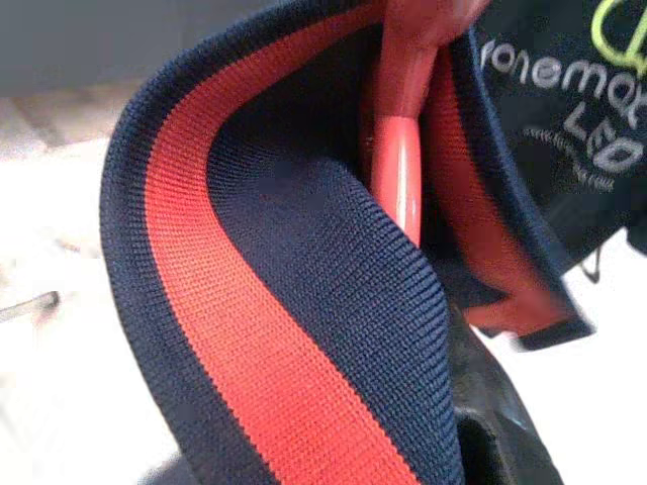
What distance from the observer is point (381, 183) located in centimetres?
7.7

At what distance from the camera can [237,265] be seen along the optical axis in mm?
74

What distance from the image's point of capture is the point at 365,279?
67mm

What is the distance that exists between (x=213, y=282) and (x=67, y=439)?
71.2cm

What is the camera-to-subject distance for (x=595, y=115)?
0.45 meters

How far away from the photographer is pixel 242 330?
6.7 centimetres

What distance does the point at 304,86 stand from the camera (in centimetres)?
7.5

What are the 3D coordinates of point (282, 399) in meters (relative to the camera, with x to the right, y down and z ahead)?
(-0.007, 0.024, 0.062)

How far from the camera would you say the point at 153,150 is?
0.07 meters

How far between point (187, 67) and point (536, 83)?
49.7 centimetres

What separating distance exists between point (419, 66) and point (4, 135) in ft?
3.65

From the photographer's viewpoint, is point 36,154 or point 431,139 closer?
point 431,139

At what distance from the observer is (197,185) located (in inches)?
2.93

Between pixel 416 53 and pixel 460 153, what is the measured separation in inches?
0.76

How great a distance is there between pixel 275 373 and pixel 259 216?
30 mm

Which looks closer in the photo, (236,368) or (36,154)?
(236,368)

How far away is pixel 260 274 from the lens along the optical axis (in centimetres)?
7.3

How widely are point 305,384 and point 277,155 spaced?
44 mm

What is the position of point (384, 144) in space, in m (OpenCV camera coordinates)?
(0.010, -0.018, 0.076)

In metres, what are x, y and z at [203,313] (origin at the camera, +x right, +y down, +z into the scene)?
(-0.020, 0.012, 0.067)
